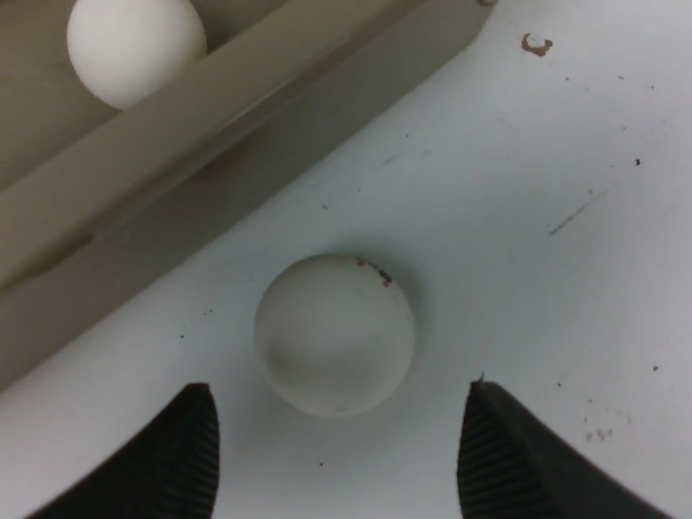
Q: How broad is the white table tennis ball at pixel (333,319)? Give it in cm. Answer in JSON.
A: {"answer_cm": 3.8}
